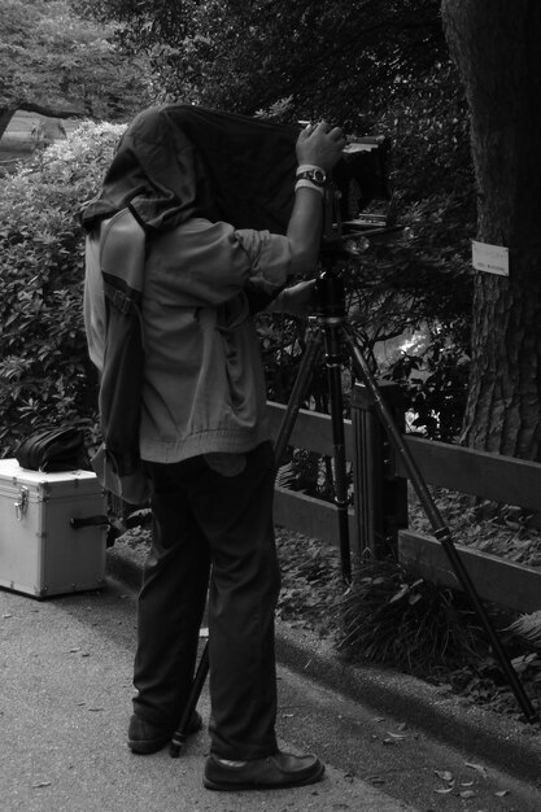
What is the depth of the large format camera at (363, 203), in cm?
728.5
